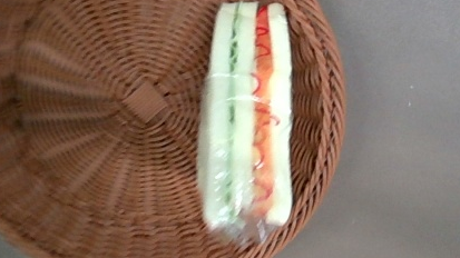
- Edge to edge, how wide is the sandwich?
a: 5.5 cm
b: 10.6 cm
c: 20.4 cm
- a
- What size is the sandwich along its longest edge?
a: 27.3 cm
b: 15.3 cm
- b
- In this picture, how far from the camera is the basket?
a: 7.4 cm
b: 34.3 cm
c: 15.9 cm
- b
